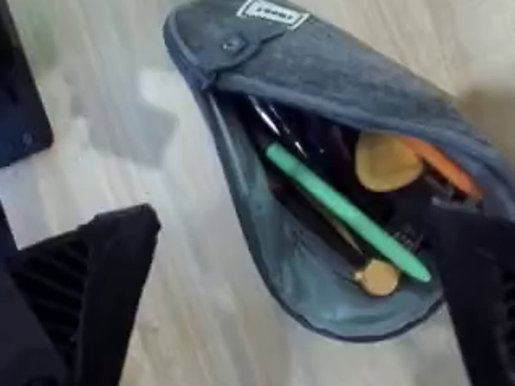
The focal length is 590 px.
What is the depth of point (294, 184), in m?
0.344
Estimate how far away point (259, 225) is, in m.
0.303
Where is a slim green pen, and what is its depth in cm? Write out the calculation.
Position in the image: (347, 212)
Opposite edges: (268, 146), (429, 281)
Apparent span = sqrt((429 - 268)**2 + (281 - 146)**2) = 210 px
Actual span ~ 11.4 cm
Depth = focal length * actual span / apparent span = 590 * 11.4 / 210 = 32.0 cm
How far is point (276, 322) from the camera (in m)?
0.407
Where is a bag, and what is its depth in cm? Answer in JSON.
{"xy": [251, 47], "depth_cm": 30.1}
